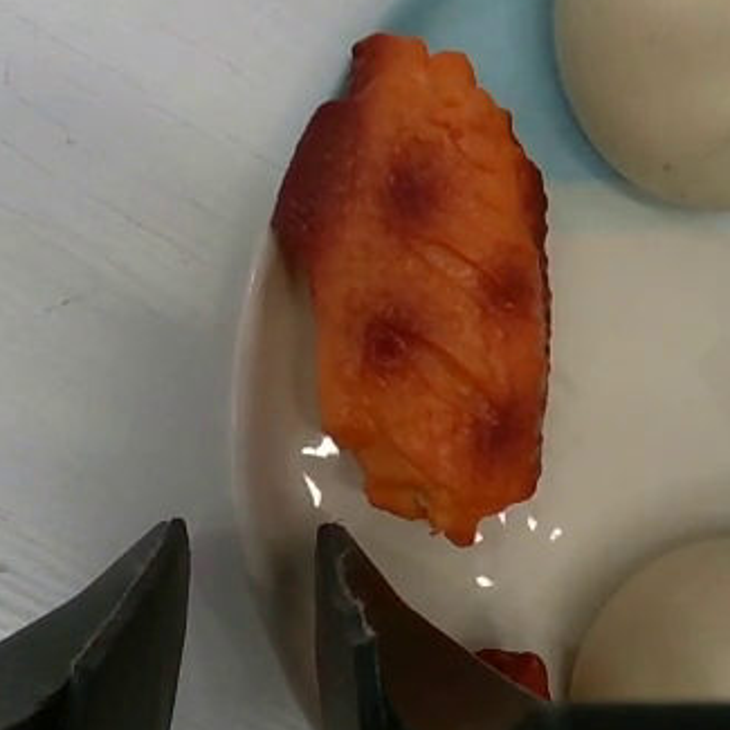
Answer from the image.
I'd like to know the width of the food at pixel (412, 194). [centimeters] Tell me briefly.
The physical width of the food at pixel (412, 194) comes out to 3.4 cm.
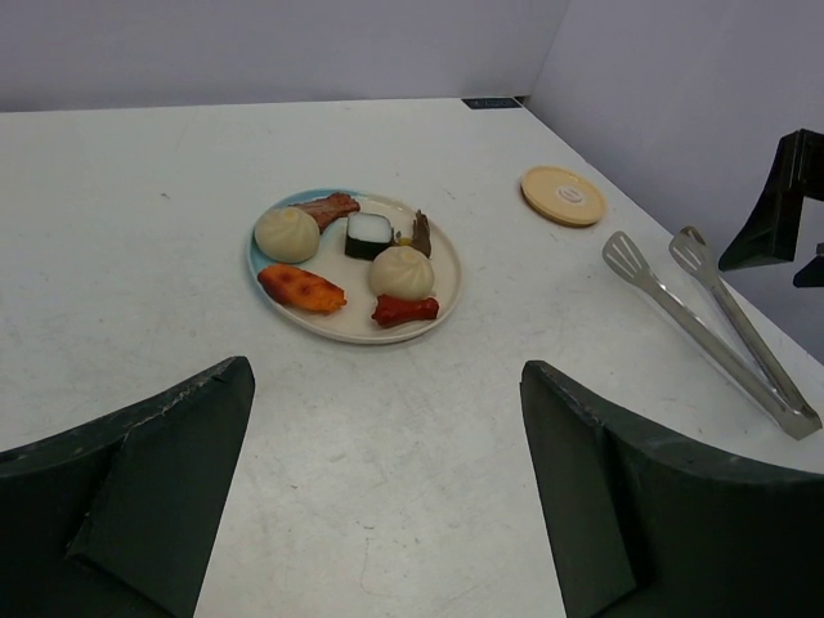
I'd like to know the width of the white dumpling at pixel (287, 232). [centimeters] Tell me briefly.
The physical width of the white dumpling at pixel (287, 232) comes out to 5.8 cm.
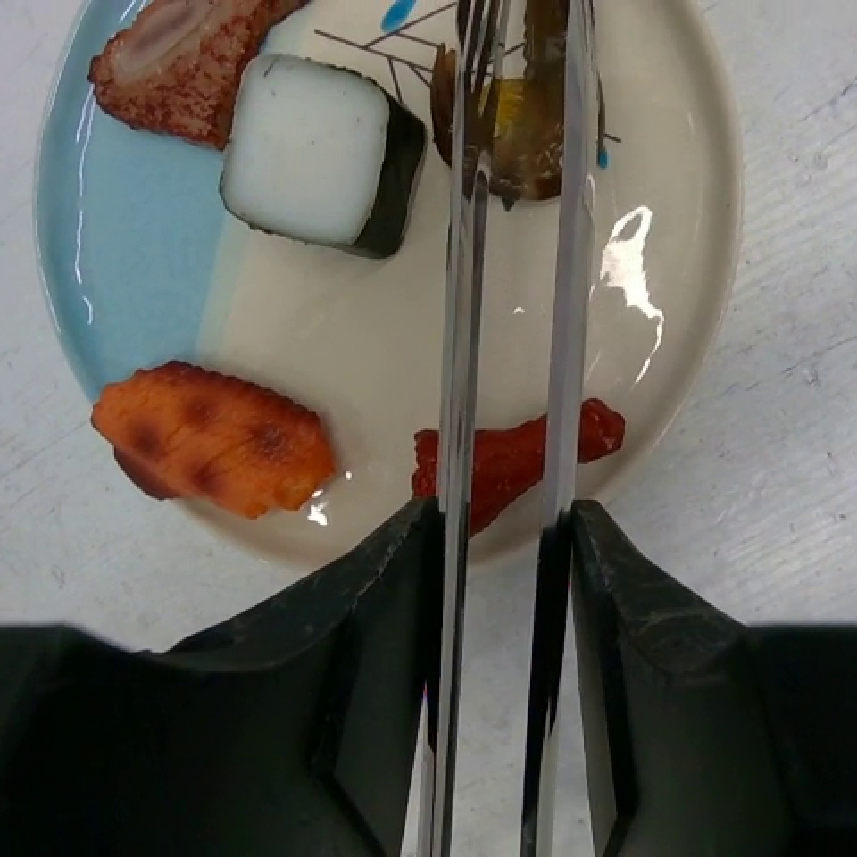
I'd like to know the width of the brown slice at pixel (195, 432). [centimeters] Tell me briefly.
The physical width of the brown slice at pixel (195, 432) comes out to 3.6 cm.
